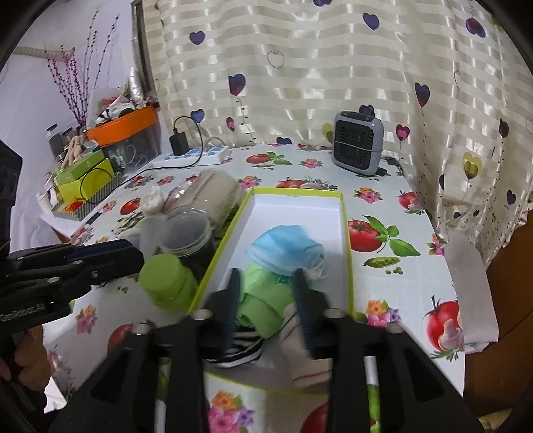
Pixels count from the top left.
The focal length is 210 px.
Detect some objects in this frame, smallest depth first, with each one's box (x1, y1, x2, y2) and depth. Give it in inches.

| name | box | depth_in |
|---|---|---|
| striped sock | [207, 326, 264, 368] | 6.3 |
| green-lidded jar | [138, 254, 198, 312] | 7.0 |
| green cloth | [237, 264, 294, 338] | 7.6 |
| blue face mask | [246, 225, 325, 279] | 8.9 |
| beige plastic-wrapped package | [164, 169, 245, 231] | 11.8 |
| yellow green box | [189, 187, 354, 315] | 12.6 |
| gray fan heater | [333, 111, 384, 175] | 14.6 |
| white power strip | [150, 146, 231, 168] | 20.6 |
| black power adapter | [169, 130, 190, 156] | 21.3 |
| plastic bin with orange lid | [87, 106, 160, 174] | 23.1 |

